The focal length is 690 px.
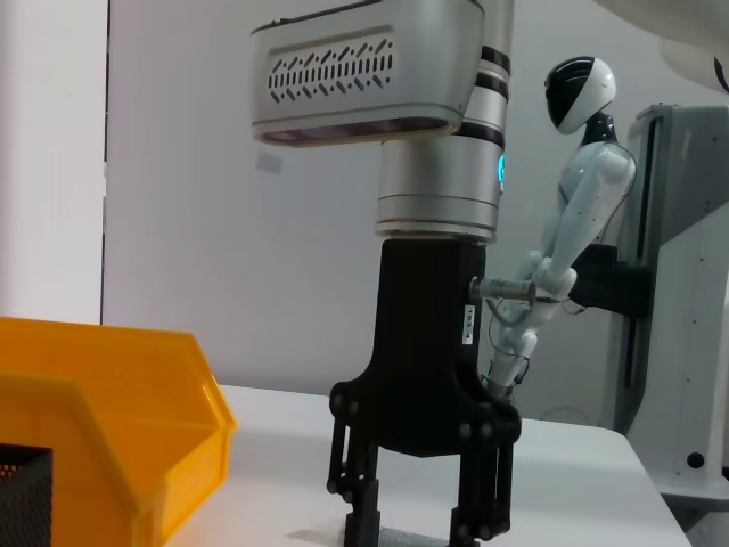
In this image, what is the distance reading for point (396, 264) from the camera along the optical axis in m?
0.309

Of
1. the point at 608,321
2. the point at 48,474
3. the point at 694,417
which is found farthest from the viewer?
the point at 608,321

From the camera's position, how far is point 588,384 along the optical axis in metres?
2.122

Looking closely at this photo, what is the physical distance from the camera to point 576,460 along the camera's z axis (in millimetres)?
602

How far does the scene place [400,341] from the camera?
1.004 ft

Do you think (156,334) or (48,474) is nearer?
(48,474)

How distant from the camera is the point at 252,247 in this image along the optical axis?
2.676ft

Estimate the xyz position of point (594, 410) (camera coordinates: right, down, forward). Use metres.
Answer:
(0.720, 0.409, 2.122)

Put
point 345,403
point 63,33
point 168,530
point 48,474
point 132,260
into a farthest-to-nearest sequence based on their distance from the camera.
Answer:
point 132,260, point 63,33, point 168,530, point 345,403, point 48,474

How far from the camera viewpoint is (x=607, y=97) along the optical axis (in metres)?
1.991

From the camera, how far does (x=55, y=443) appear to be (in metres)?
0.348

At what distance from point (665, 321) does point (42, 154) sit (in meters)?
1.549

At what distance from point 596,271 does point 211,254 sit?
1.366m

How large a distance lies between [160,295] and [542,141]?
5.591ft

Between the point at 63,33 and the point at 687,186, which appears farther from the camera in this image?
the point at 687,186

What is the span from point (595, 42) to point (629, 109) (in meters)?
0.237

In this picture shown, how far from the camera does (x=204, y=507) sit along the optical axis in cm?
47.5

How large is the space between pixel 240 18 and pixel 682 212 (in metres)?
1.433

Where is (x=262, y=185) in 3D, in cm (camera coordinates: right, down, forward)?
(-10.9, -10.6, 80.8)

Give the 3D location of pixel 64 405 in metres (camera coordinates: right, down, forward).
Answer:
(-0.143, 0.063, 0.342)

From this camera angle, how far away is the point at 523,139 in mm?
2256

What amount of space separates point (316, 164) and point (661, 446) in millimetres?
1352

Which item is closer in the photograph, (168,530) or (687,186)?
(168,530)
